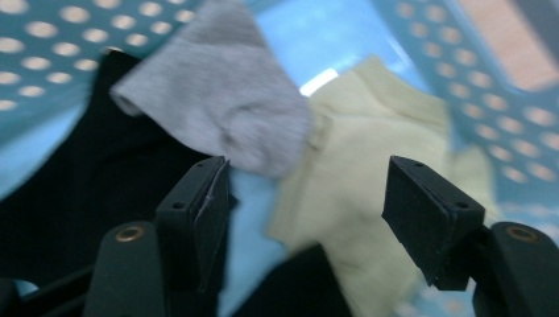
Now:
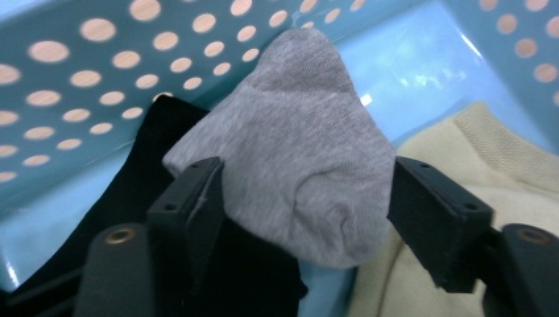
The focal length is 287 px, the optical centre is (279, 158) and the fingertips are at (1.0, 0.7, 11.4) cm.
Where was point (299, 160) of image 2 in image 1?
[227, 97]
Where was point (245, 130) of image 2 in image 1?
[182, 73]
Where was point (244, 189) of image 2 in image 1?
[182, 116]
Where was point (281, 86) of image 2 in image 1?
[208, 40]
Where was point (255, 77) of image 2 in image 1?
[185, 31]
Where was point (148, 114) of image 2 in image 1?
[101, 66]
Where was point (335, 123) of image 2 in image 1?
[253, 70]
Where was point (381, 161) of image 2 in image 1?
[292, 98]
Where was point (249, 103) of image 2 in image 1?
[184, 54]
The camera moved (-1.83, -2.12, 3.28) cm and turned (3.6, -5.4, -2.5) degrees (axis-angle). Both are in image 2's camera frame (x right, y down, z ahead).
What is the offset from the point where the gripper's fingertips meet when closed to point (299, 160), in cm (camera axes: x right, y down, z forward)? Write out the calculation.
Same point in image 1: (227, 97)
Lens distortion: small
Without the rotation = (227, 97) rotated by (-3.6, 5.4, 2.5) degrees = (257, 115)
Disparity in y = 115 − 160 = -45 px
Pixels from centre = 115 − 158 = -43 px
Depth = (focal length × move down − pixels from centre × move ahead) ÷ disparity = (287 × (-2.12) − (-43) × 3.28) ÷ (-45) = (-608.44 − (-141.04)) ÷ (-45) = -467.4 ÷ (-45) = 10.4 cm
Right of the camera = (x − centre x) × depth ÷ focal length = (299 − 279) × 10.4 ÷ 287 = 0.7 cm
Down from the camera = (y − centre y) × depth ÷ focal length = (160 − 158) × 10.4 ÷ 287 = 0.1 cm
Offset = (right, down, depth) − fingertips = (0.7, 0.1, 10.4) − (1.0, 0.7, 11.4) = (-0.3, -0.6, -1.0) cm
Would closing now pinch that exact spot? yes
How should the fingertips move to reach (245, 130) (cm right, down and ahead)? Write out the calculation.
Same point in image 1: (182, 73)
Lens distortion: small
Without the rotation = (182, 73) rotated by (-3.6, 5.4, 2.5) degrees = (216, 91)
Disparity in y = 91 − 130 = -39 px
Pixels from centre = 91 − 158 = -67 px
Depth = (focal length × move down − pixels from centre × move ahead) ÷ disparity = (287 × (-2.12) − (-67) × 3.28) ÷ (-39) = (-608.44 − (-219.76)) ÷ (-39) = -388.68 ÷ (-39) = 10.0 cm
Right of the camera = (x − centre x) × depth ÷ focal length = (245 − 279) × 10.0 ÷ 287 = -1.2 cm
Down from the camera = (y − centre y) × depth ÷ focal length = (130 − 158) × 10.0 ÷ 287 = -1.0 cm
Offset = (right, down, depth) − fingertips = (-1.2, -1.0, 10.0) − (1.0, 0.7, 11.4) = (-2.2, -1.7, -1.4) cm
Would closing now pinch that exact spot? no
